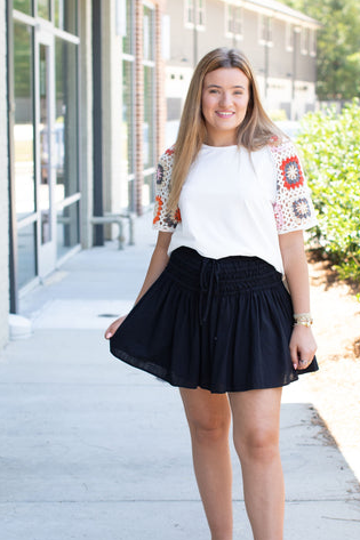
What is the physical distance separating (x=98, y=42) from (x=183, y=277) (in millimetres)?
10465

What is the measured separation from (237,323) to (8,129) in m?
4.89

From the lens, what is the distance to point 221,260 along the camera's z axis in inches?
135

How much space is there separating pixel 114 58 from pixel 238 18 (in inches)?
1197

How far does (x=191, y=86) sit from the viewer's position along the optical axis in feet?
11.4

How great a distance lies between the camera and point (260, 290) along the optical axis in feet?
11.2

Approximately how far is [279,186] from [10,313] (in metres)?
5.23

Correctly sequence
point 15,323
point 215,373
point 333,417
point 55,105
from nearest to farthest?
point 215,373 < point 333,417 < point 15,323 < point 55,105

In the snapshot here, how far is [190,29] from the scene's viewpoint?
3732cm

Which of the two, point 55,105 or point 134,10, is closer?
point 55,105

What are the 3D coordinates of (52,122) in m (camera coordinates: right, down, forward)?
(-1.33, -1.53, 10.95)

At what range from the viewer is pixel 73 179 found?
12628 millimetres

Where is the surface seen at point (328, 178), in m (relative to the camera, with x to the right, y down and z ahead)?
(1.45, -0.89, 10.19)

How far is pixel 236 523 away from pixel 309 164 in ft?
25.6

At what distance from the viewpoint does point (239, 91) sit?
136 inches

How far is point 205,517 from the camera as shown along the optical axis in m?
4.38

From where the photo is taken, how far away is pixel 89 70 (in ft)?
43.1

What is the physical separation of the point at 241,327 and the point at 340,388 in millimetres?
3180

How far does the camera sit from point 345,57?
5649 cm

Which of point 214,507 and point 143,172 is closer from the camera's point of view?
point 214,507

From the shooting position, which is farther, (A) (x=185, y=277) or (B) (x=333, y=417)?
(B) (x=333, y=417)

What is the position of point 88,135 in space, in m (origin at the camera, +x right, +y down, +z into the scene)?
(-1.13, -1.67, 13.01)

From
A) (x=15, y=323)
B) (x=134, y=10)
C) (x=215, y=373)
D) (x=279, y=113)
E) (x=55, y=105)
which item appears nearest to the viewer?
(x=215, y=373)
